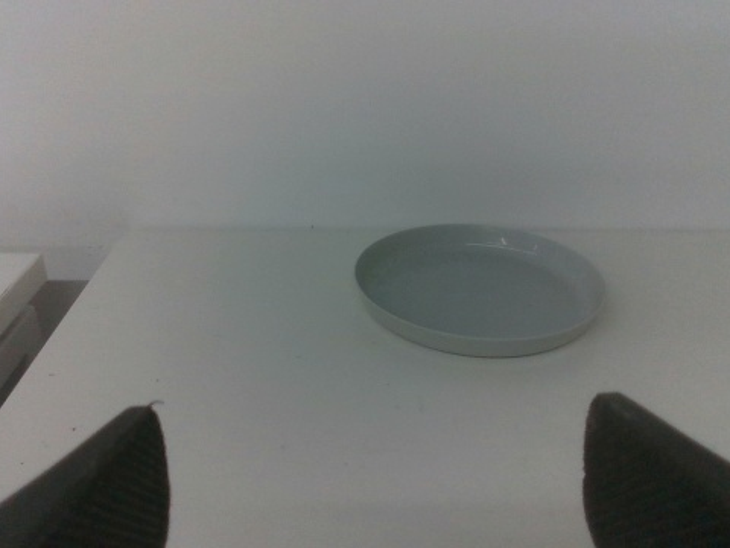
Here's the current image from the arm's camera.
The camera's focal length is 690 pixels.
What's the depth to the surface at (177, 69), in centimeters?
57.3 centimetres
What is the depth value of the surface at (6, 282), in centimeters?
54.5 centimetres
Is it the surface at (537, 489) or the grey bowl @ (481, 286) that's closer to the camera?
the surface at (537, 489)
Depth of the surface at (469, 291) from the viewer, in centimeters?
53.2 centimetres
What's the as-the-crow-flies distance from the surface at (177, 69) to the surface at (6, 282), in centimeters?
22.1 centimetres
Measured from the camera, is the surface at (6, 347) farther than the surface at (657, 184)?
no
Straight-line distance, the surface at (6, 347) to the grey bowl @ (481, 286), in centimeters?
36.8 centimetres
What depth would a depth sensor at the camera report for the surface at (19, 89), in centimeters?
57.5 centimetres
